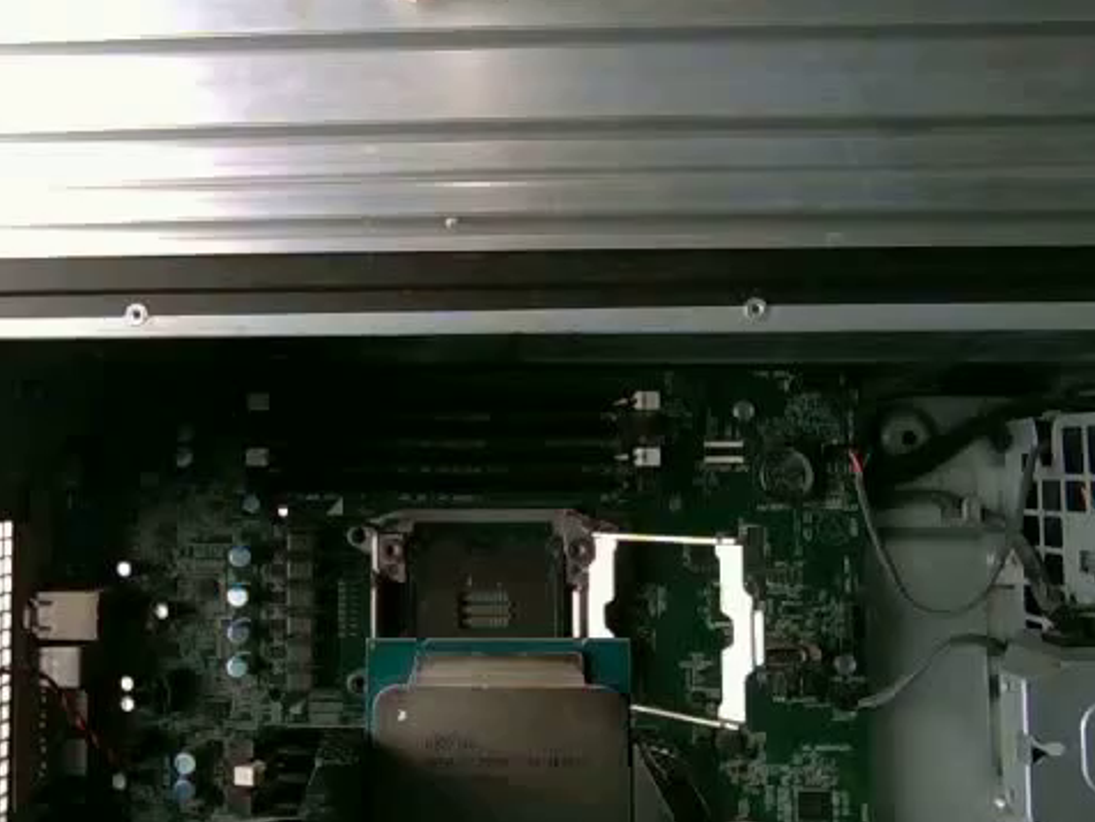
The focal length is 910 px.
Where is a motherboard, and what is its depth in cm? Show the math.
Location: (314, 512)
Edges: (105, 609), (862, 617)
Size in pixels = √((862 − 105)² + (617 − 609)²) = 757 px
True size ≈ 28.2 cm
Depth = focal length × true size ÷ size in pixels = 910 × 28.2 ÷ 757 = 33.9 cm
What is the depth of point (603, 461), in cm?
34.3
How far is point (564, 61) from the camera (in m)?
0.374
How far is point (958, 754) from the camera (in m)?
0.348
